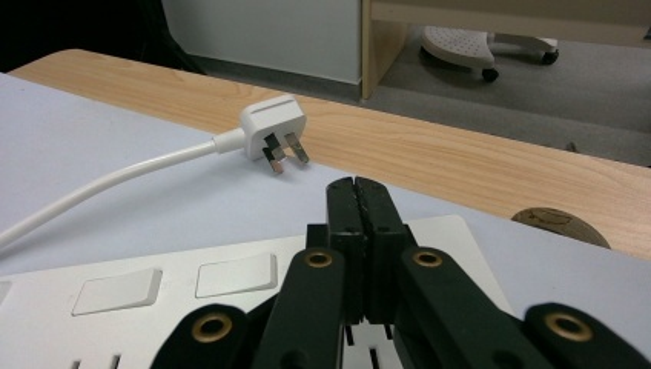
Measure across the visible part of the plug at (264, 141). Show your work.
Actual span ≈ 3.9 cm
Edges: (250, 105), (276, 171)
Span in pixels = √((276 − 250)² + (171 − 105)²) = 71 px
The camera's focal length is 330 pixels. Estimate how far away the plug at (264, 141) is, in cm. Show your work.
Distance from the camera = focal length × actual span / span in pixels = 330 × 3.9 / 71 = 18.1 cm
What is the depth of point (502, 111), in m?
1.288
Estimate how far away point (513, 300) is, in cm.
13.5
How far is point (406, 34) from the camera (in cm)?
164.9
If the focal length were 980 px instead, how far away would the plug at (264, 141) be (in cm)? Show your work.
Distance from the camera = focal length × actual span / span in pixels = 980 × 3.9 / 71 = 53.8 cm
